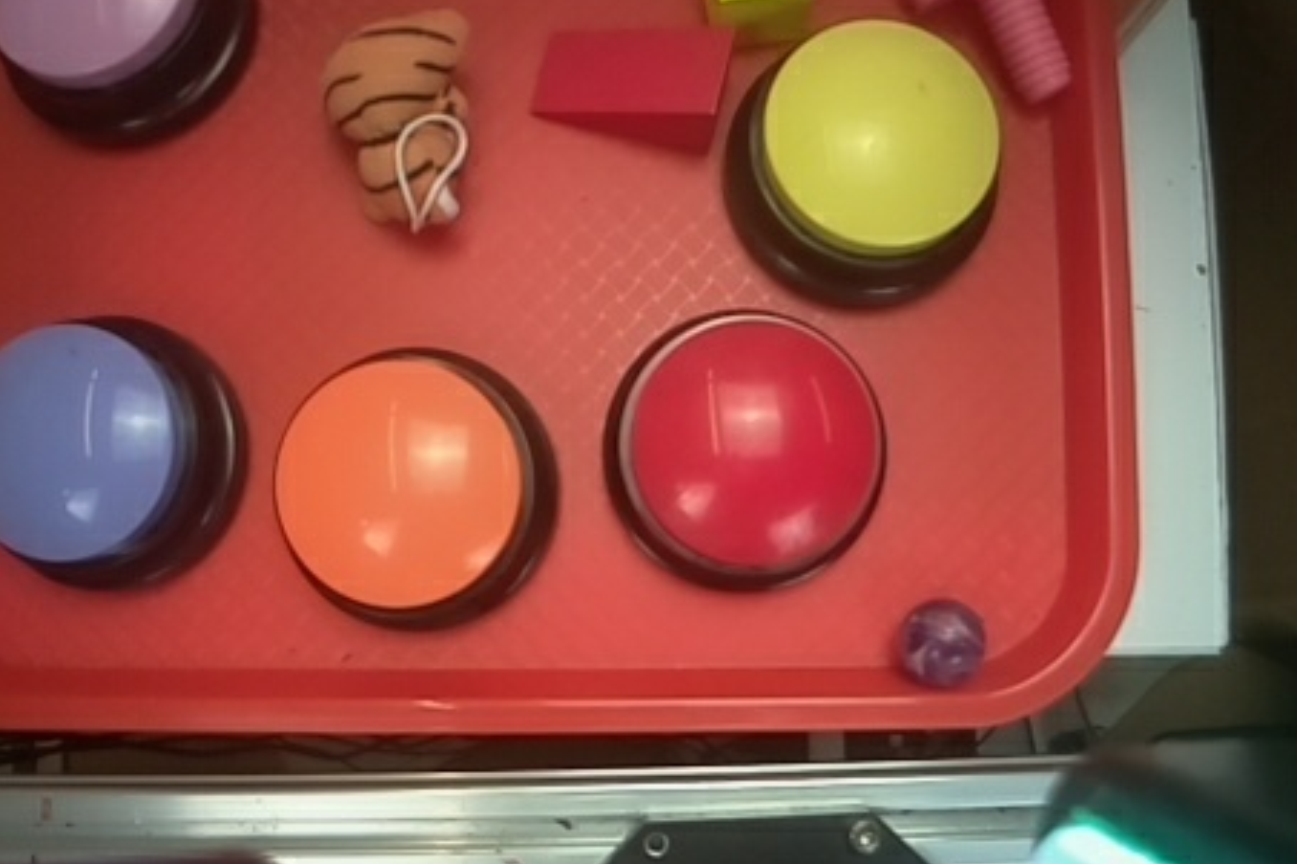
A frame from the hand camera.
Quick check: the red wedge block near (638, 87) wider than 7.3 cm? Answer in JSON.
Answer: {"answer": false}
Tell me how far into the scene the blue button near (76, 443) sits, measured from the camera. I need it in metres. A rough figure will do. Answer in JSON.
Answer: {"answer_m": 0.25}
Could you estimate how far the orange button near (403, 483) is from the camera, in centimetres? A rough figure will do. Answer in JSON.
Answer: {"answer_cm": 26}
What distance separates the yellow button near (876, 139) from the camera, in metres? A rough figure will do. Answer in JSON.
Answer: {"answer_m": 0.26}
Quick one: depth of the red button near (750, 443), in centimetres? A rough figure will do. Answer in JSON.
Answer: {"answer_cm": 26}
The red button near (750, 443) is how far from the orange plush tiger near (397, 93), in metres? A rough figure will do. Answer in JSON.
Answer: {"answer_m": 0.15}
